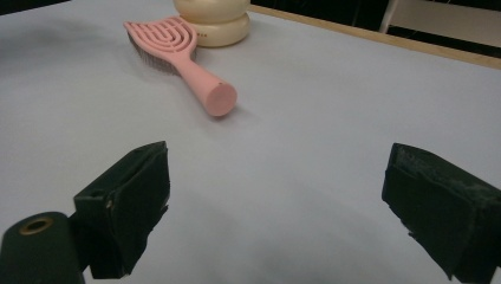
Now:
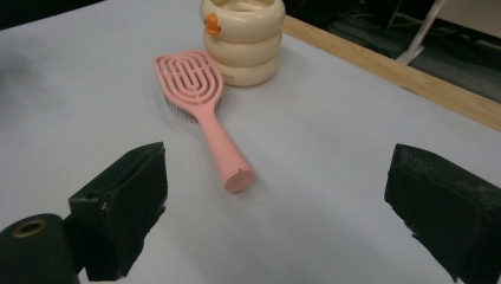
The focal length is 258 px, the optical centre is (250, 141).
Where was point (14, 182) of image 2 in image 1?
out of view
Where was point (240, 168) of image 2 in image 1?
[220, 82]
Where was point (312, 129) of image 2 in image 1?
[290, 71]
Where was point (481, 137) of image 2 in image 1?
[448, 66]
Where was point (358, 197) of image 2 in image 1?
[343, 114]
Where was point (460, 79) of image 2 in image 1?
hidden
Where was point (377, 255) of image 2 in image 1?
[371, 154]
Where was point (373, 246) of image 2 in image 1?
[366, 148]
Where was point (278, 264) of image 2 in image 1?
[270, 172]
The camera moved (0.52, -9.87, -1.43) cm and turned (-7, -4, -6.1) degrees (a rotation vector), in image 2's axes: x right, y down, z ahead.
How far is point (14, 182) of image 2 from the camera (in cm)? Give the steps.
Match in image 1: out of view, so can't triangulate
Estimated depth ≈ 24.9 cm
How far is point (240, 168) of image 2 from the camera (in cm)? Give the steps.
Match in image 1: (220, 82)
Lens distortion: small
With the camera's turn undone = (220, 82) rotated by (7, 4, 6.1) degrees = (246, 46)
Disparity in y = 46 − 168 = -122 px
Pixels from centre = 46 − 141 = -95 px
Depth = (focal length × move down − pixels from centre × move ahead) / disparity = (258 × (-9.87) − (-95) × (-1.43)) / (-122) = (-2546.46 − 135.85) / (-122) = -2682.31 / (-122) = 22.0 cm
